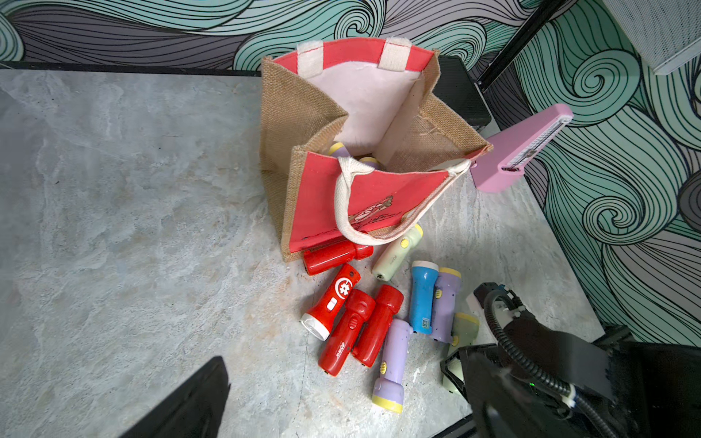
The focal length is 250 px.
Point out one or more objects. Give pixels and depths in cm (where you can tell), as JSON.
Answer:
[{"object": "lilac flashlight", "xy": [340, 148]}, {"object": "tote bag", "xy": [360, 200], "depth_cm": 29.3}]

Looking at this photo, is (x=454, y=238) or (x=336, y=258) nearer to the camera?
(x=336, y=258)

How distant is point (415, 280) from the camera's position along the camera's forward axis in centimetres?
44.9

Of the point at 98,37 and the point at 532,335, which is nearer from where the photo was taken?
the point at 532,335

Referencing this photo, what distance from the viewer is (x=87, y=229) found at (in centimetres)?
35.9

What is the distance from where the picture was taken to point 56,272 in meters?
0.33

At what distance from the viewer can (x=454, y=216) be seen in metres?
0.56

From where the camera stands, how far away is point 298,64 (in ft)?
0.91

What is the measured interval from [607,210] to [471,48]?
20.77 inches

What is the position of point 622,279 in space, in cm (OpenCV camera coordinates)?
(66.6, 12.6, 58.9)

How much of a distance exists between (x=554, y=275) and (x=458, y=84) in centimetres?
49.9

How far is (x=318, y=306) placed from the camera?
0.38 metres

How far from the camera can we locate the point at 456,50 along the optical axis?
69.0 centimetres

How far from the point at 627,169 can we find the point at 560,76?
0.884 ft

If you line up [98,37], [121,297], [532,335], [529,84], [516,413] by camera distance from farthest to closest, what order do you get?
[529,84], [98,37], [121,297], [532,335], [516,413]

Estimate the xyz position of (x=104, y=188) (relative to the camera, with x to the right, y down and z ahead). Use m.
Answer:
(-0.377, -0.051, 0.384)

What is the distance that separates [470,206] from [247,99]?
54.6 cm

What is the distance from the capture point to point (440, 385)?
422 millimetres
